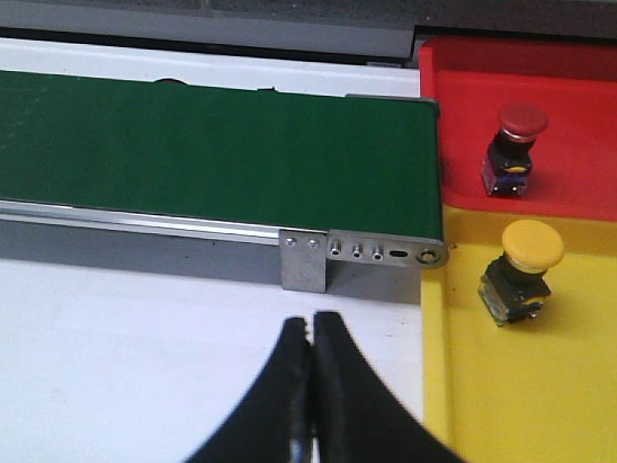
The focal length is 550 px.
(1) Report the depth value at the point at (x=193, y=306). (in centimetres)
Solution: Maybe 41.4cm.
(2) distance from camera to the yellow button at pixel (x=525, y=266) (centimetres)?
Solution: It's about 34.8cm away.
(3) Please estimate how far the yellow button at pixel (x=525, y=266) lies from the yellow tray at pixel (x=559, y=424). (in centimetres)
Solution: Close to 10.1cm.
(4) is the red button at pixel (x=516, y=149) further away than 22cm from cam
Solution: Yep
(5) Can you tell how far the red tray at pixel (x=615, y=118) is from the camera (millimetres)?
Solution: Looks like 550mm.
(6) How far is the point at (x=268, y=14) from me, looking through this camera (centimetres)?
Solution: The depth is 57.6cm.
